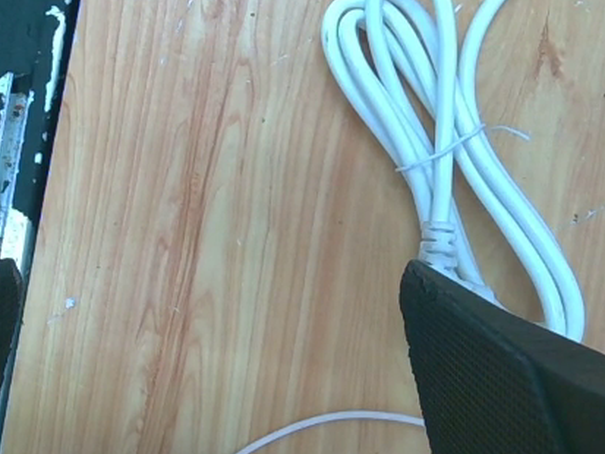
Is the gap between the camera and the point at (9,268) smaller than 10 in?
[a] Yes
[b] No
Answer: [a] Yes
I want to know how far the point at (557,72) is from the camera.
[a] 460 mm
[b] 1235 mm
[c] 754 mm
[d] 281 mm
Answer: [d] 281 mm
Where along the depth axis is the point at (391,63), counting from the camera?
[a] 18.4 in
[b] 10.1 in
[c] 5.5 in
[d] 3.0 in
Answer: [b] 10.1 in
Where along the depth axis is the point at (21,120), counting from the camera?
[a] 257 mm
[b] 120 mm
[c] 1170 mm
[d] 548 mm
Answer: [a] 257 mm
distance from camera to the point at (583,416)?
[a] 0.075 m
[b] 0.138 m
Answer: [a] 0.075 m
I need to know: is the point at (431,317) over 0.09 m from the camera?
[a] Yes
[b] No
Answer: [a] Yes
